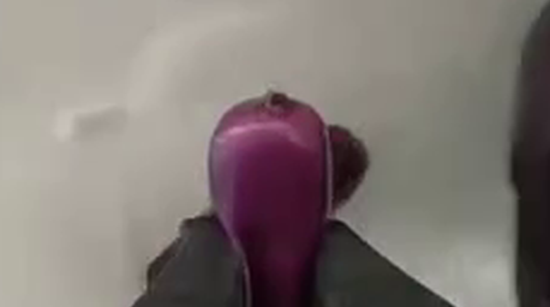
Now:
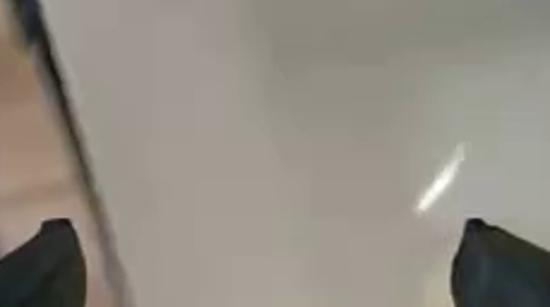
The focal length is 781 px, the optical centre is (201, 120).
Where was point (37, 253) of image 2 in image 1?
on the gripper
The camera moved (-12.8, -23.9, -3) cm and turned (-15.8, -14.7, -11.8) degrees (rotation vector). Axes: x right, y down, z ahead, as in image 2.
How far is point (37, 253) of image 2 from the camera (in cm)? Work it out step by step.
In image 1: it moves with the camera, so can't triangulate
Depth by eye: about 9.4 cm
